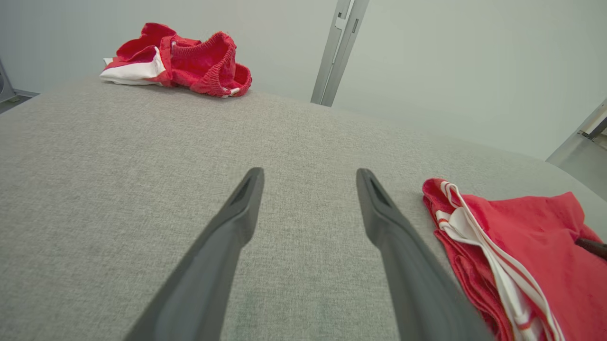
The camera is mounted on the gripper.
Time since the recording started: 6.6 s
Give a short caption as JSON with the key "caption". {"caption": "A gripper above a grey surface with red and white fabric items"}
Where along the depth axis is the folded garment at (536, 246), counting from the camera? It's roughly 21.8 centimetres from the lens.
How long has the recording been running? The recording has been running for 6.6 seconds.
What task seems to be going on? Probably folding or sorting clothes
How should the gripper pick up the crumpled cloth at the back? Pinch a raised fold gently and lift slowly so the fabric doesn't slip or snag.
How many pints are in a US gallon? Eight pints
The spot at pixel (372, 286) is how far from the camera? Roughly 17.6 centimetres.
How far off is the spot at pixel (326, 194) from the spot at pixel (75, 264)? Around 19.7 centimetres.
